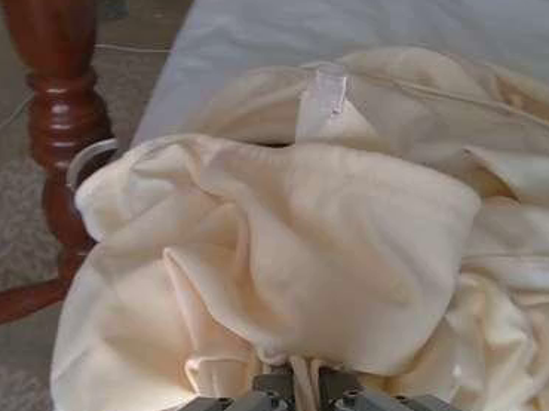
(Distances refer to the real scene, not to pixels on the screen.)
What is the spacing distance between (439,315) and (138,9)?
2.169 meters

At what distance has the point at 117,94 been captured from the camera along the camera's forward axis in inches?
68.41

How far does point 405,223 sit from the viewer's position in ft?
0.795

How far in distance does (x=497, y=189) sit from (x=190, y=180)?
18.4 cm

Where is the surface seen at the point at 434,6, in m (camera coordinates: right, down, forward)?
(0.181, -0.224, 0.678)

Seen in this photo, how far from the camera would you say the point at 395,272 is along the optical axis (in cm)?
23.3

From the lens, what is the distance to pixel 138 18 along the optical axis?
211.4 centimetres

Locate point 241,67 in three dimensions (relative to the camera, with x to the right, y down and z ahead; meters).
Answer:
(-0.030, -0.122, 0.533)

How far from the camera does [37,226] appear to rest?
4.309ft

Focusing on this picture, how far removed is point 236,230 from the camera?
0.857 ft

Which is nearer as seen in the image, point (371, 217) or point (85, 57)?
point (371, 217)

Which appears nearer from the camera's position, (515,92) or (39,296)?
(515,92)

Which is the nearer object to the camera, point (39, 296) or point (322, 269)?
point (322, 269)

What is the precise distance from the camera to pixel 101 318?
240 mm

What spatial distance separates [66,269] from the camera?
884mm

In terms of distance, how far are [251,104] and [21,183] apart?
3.901ft

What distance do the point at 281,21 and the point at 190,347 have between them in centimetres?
45.8

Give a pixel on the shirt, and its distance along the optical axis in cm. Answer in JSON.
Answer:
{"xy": [301, 229], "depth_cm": 25.1}
